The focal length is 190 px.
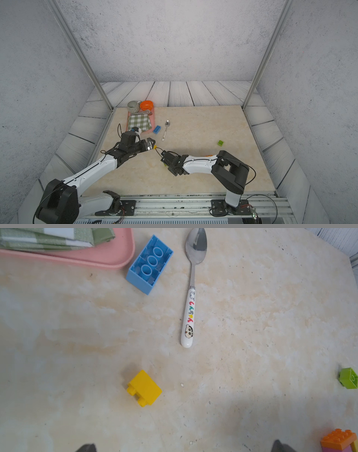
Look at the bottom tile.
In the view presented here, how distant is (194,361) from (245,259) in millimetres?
234

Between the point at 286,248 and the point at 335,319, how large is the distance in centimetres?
21.9

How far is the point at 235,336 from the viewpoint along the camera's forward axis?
296 mm

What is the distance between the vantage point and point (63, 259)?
190 millimetres

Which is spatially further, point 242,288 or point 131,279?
point 242,288

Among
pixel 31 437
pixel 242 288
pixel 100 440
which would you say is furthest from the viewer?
pixel 242 288

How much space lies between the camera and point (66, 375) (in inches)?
6.94

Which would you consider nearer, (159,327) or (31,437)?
(31,437)

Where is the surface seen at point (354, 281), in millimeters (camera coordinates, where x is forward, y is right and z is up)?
(638, 603, 189)

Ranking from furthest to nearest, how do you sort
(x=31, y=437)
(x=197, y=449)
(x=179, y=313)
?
(x=179, y=313), (x=197, y=449), (x=31, y=437)

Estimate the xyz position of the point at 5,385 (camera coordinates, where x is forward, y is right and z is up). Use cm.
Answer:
(15.4, -14.5, -3.6)

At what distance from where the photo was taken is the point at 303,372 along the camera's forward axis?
1.189ft

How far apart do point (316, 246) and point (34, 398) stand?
2.361 ft

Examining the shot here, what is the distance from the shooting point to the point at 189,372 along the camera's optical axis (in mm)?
240

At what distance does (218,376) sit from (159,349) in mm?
93

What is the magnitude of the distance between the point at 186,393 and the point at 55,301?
0.172 metres

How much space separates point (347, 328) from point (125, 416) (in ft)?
2.033

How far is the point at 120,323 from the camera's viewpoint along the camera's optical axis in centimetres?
21.4

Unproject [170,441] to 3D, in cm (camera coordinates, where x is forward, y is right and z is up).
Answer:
(20.7, -0.9, -10.8)

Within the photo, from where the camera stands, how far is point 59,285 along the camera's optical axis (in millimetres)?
192

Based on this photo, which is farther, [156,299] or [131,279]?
[156,299]

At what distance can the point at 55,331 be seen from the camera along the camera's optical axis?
181 mm

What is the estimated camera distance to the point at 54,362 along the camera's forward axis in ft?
0.572
